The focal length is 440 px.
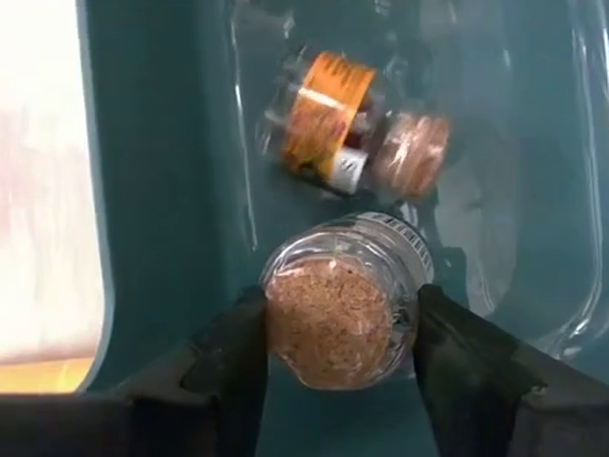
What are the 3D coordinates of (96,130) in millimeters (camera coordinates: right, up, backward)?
(-51, 24, -107)

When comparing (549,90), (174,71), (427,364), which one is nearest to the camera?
(427,364)

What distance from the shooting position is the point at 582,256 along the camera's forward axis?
0.168 meters

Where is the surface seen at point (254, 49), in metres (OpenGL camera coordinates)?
(-0.020, 0.072, -0.177)

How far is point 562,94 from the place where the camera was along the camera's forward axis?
6.75 inches

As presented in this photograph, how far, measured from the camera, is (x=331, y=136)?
0.472 feet

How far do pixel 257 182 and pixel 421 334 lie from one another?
9.9 cm

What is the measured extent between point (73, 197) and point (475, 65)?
17.1 centimetres

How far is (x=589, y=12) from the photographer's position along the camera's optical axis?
170 mm

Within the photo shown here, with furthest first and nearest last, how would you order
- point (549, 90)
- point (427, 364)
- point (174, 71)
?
point (549, 90) > point (174, 71) > point (427, 364)

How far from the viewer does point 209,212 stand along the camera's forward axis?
16.4 centimetres

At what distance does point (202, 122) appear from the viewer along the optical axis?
0.547ft

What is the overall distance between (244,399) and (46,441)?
0.158 feet

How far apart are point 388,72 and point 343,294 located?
113 millimetres

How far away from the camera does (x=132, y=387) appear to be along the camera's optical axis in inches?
2.38

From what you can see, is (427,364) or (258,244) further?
(258,244)

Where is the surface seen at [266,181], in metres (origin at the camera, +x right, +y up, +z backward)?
(-0.015, 0.019, -0.173)

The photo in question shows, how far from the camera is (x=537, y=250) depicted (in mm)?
169

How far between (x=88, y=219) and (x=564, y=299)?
19.2cm

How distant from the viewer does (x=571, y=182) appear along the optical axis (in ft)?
0.558

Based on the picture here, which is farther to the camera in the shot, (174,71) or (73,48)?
(73,48)

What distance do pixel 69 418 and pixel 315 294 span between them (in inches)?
2.50
